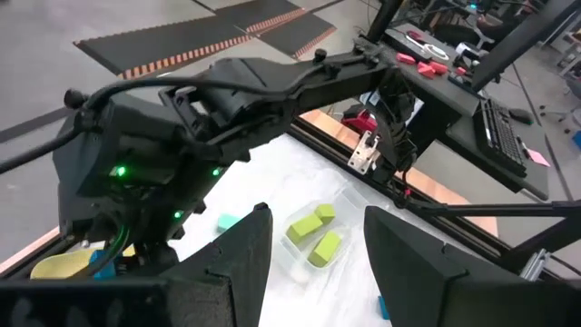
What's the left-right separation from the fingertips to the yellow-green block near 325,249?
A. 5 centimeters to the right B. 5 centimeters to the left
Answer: A
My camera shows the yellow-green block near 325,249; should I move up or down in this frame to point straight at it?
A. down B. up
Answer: A
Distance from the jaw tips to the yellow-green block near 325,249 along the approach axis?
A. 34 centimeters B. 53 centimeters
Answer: A
